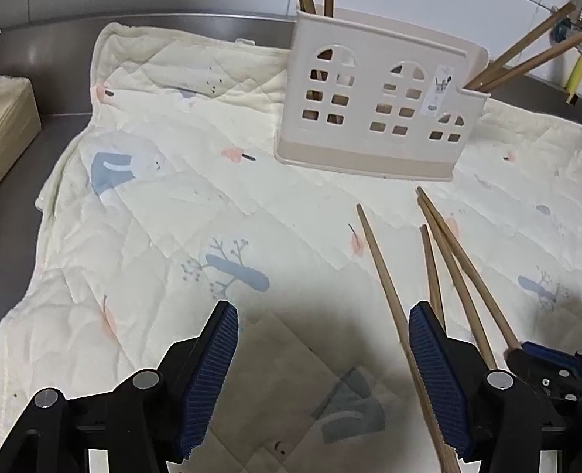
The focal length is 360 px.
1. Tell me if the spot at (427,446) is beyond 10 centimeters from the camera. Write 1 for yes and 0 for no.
1
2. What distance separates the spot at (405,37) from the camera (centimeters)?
Roughly 24.1 centimeters
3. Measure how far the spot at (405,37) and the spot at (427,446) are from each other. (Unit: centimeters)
Roughly 28.5 centimeters
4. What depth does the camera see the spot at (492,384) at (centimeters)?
Roughly 7.0 centimeters
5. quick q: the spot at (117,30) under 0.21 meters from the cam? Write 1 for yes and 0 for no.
0
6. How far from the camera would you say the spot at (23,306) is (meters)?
Roughly 0.182 meters
